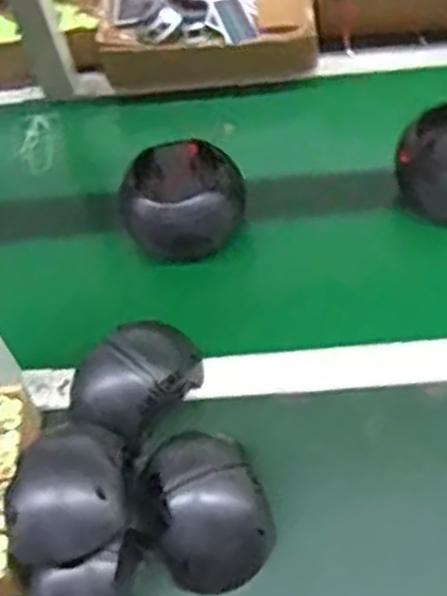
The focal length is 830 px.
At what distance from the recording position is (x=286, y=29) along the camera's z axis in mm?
1042

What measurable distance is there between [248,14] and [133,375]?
23.33 inches

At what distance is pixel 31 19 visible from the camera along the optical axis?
3.343ft

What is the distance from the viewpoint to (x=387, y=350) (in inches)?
31.71

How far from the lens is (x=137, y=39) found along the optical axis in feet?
3.484

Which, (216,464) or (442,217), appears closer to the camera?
(216,464)

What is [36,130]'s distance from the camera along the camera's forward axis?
1.055 meters

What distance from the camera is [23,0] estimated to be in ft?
3.283

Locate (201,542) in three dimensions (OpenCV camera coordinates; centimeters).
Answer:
(-1.6, 19.0, 69.1)

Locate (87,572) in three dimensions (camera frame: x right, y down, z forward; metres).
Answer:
(-0.100, 0.202, 0.664)

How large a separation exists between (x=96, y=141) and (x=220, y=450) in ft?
1.856

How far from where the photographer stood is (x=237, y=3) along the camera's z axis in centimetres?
112.1

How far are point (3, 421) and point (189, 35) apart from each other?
57.2 cm

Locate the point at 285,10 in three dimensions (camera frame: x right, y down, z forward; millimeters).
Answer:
(79, -374, 1044)

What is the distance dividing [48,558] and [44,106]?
63.8 cm

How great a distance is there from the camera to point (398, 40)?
1.040 metres

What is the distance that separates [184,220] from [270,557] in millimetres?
330

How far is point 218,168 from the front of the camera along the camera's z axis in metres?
0.844

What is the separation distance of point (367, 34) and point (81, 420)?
0.607m
